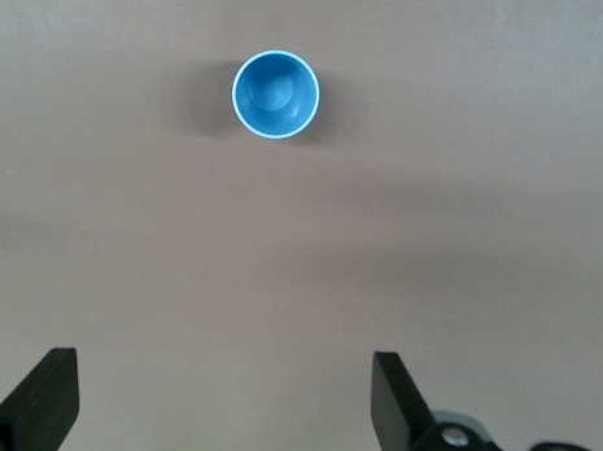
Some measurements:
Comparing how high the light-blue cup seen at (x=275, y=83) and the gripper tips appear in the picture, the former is higher.
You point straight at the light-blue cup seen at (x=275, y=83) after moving 1.1in to the right and 4.7in up.
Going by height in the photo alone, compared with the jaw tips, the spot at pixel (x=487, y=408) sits lower.
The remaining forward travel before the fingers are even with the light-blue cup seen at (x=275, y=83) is 15.9in.
